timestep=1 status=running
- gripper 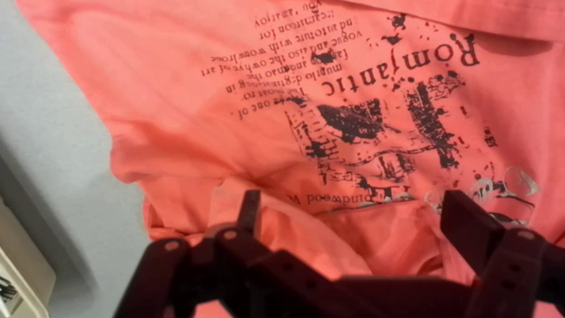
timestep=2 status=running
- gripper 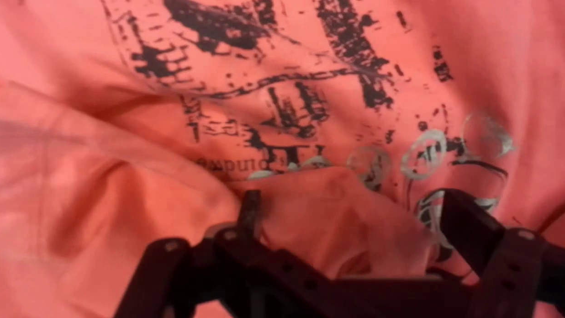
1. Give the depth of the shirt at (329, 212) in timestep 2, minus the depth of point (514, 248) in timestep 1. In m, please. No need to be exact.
0.06 m
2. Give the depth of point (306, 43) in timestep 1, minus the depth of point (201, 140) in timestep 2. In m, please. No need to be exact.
0.06 m
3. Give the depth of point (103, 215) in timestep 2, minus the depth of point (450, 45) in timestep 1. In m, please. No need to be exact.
-0.06 m
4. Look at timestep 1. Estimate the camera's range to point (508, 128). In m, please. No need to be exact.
0.23 m
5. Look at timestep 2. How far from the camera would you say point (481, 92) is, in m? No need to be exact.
0.15 m
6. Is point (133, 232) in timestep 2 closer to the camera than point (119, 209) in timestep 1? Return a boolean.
true
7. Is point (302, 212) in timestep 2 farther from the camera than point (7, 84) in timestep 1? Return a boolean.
false
